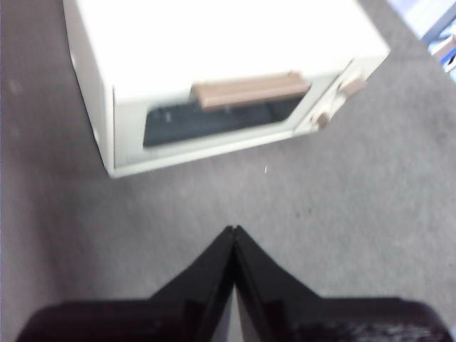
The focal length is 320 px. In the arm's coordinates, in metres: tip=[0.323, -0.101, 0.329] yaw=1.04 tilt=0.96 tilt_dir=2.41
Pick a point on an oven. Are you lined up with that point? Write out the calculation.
Oven: at (214, 78)
Spot straight below the gripper: (163, 340)
Offset right in the picture ~ 0.009 m
Offset up in the picture ~ 0.215 m
Picture right, in the arm's axes = (cos(yaw), sin(yaw)) = (cos(1.04), sin(1.04)) = (0.506, 0.862)
Picture up, in the arm's axes = (-sin(yaw), cos(yaw)) = (-0.862, 0.506)
Move = offset right * picture right + offset up * picture up = 0.009 * (0.506, 0.862) + 0.215 * (-0.862, 0.506) = (-0.181, 0.117) m
New position = tip + move = (0.323, -0.101) + (-0.181, 0.117) = (0.142, 0.016) m
Length of the move = sqrt((-0.181)**2 + 0.117**2) = 0.216 m
Lined up (within 0.02 m)? 0.216 >= 0.02, so no
